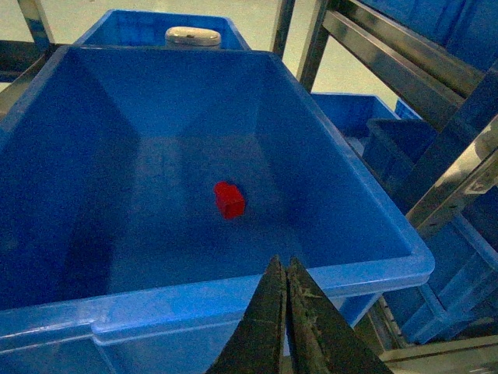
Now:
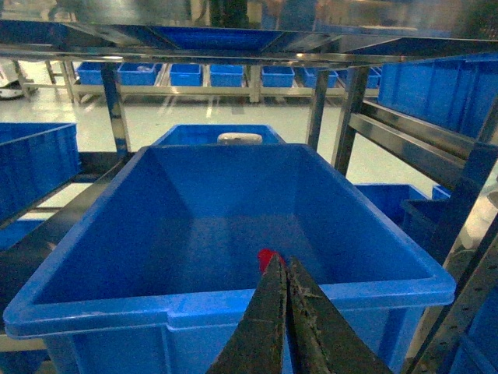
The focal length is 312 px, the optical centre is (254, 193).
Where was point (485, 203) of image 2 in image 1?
[471, 154]
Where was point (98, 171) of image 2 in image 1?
[13, 68]
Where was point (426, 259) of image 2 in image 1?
[406, 228]
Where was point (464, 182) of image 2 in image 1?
[455, 125]
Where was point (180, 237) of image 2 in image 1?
[123, 161]
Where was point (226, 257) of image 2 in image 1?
[179, 187]
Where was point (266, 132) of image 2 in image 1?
[226, 29]
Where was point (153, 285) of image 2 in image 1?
[94, 223]
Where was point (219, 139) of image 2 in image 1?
[168, 35]
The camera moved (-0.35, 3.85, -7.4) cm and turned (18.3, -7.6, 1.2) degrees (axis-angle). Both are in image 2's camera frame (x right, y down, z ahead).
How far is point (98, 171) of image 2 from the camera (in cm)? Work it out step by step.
In image 1: (13, 68)
Lens distortion: small
Without the rotation = (13, 68) rotated by (-18.3, 7.6, -1.2) degrees = (85, 183)
Disparity in x = 85 - 98 = -13 px
Pixels from centre = 85 - 254 = -169 px
Depth = (focal length * move right - pixels from centre * move ahead) / disparity = (312 * (-0.35) - (-169) * (-7.4)) / (-13) = (-109.2 - 1250.6) / (-13) = -1359.8 / (-13) = 104.6 cm
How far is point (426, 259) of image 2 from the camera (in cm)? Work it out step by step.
In image 1: (406, 228)
Lens distortion: small
Without the rotation = (406, 228) rotated by (-18.3, 7.6, -1.2) degrees = (482, 340)
Disparity in y = 340 - 259 = 81 px
Pixels from centre = 340 - 193 = 147 px
Depth = (focal length * move down - pixels from centre * move ahead) / disparity = (312 * 3.85 - 147 * (-7.4)) / 81 = (1201.2 - (-1087.8)) / 81 = 2289 / 81 = 28.3 cm
